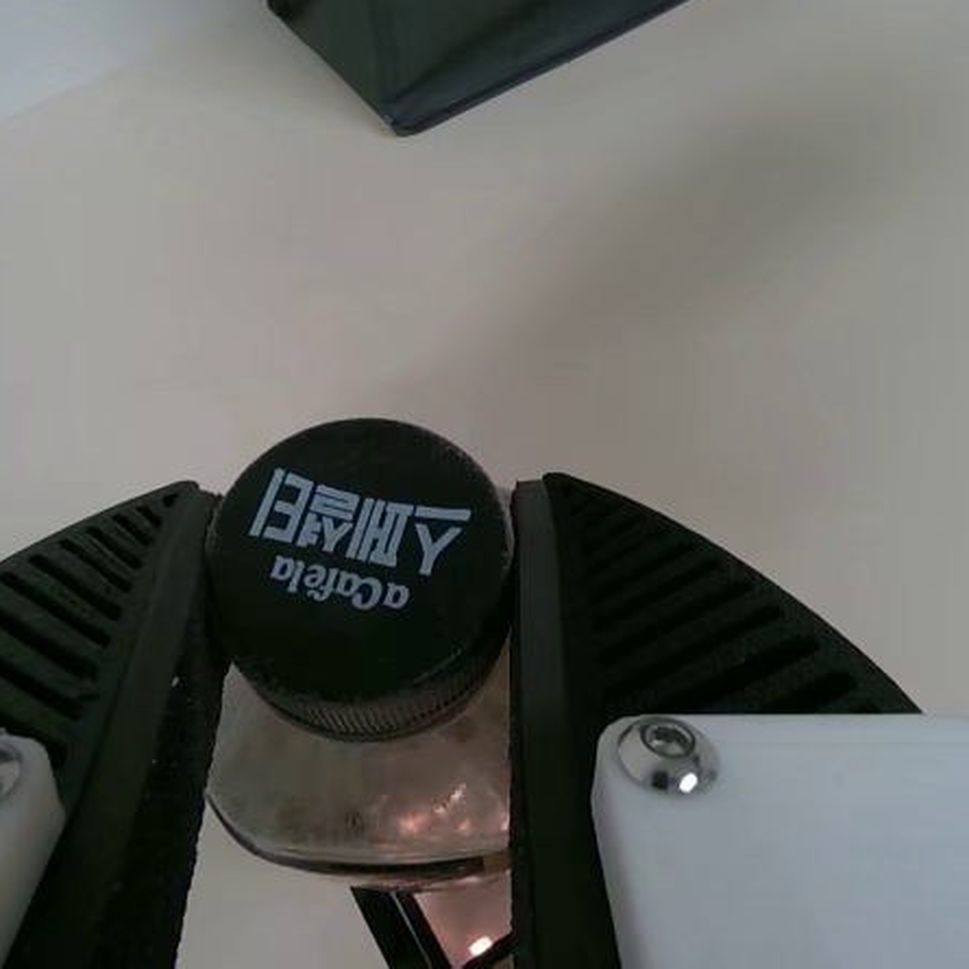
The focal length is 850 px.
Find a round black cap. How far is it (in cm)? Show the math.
Position in the image: (360, 543)
Endpoints: (360, 419), (360, 737)
Span in the image = 737 − 419 = 318 px
Actual span ≈ 4.3 cm
Depth = focal length × actual span / span in the image = 850 × 4.3 / 318 = 11.5 cm
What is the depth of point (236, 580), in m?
0.109
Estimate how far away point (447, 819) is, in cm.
11.5
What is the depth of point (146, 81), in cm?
40.2
